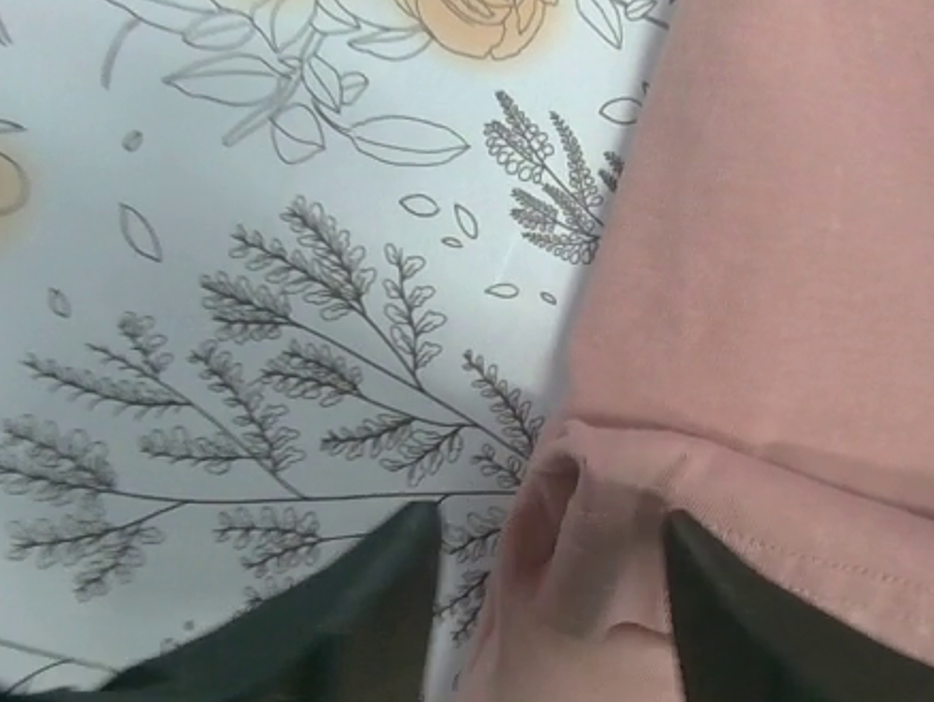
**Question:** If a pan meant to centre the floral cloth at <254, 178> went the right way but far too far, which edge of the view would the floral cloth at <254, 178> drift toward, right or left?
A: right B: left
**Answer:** A

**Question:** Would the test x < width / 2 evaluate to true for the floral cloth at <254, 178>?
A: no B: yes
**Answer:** B

